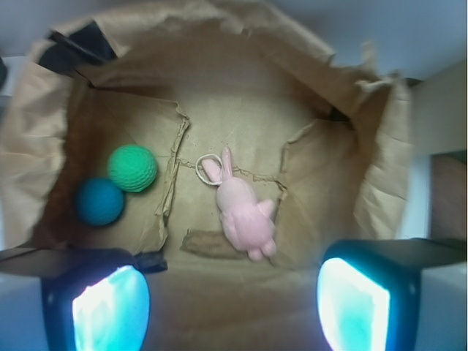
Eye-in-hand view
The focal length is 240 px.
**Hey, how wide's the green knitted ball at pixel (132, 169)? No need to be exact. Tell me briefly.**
Looks like 4 centimetres.

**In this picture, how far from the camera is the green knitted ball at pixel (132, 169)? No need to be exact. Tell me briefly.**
19 centimetres.

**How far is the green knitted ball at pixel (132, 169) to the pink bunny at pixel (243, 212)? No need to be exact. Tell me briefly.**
Estimated: 10 centimetres.

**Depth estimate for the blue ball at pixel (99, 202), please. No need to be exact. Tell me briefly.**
Maybe 19 centimetres.

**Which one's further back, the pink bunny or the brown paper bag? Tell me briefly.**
The brown paper bag is the farther one.

